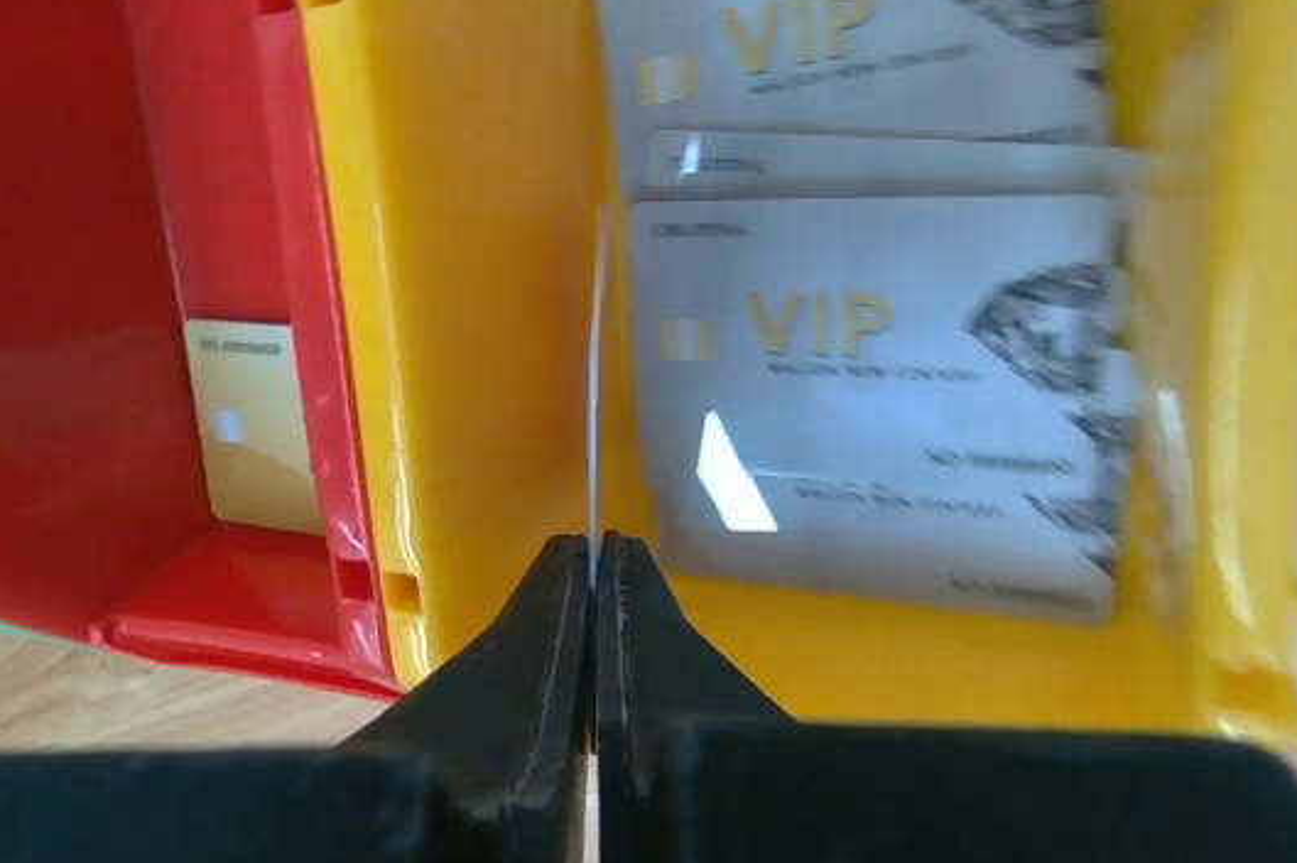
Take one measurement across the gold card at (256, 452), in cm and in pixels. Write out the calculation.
Real span: about 5.4 cm
Endpoints: (235, 322), (269, 528)
Apparent span = sqrt((269 - 235)^2 + (528 - 322)^2) = 209 px
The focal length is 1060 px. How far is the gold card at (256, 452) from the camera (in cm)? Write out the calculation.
Depth = focal length * real span / apparent span = 1060 * 5.4 / 209 = 27.4 cm
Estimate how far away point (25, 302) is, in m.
0.226
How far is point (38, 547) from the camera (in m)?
0.234
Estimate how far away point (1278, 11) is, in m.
0.100
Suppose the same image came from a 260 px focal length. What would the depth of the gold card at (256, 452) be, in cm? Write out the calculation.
Depth = focal length * real span / apparent span = 260 * 5.4 / 209 = 6.7 cm
